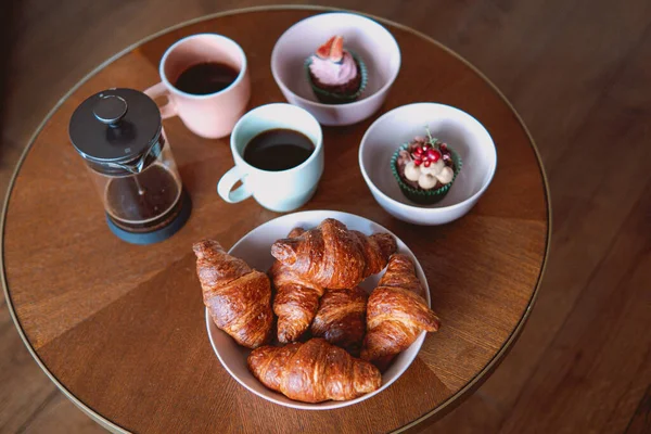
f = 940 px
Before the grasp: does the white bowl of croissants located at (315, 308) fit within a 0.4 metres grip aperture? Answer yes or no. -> Yes
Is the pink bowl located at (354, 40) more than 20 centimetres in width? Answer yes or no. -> No
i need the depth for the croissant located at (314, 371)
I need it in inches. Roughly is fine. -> 33
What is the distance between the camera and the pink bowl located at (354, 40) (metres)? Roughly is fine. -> 1.12
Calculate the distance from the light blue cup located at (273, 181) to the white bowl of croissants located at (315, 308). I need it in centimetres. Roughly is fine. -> 14
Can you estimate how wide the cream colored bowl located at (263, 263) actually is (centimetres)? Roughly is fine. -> 21
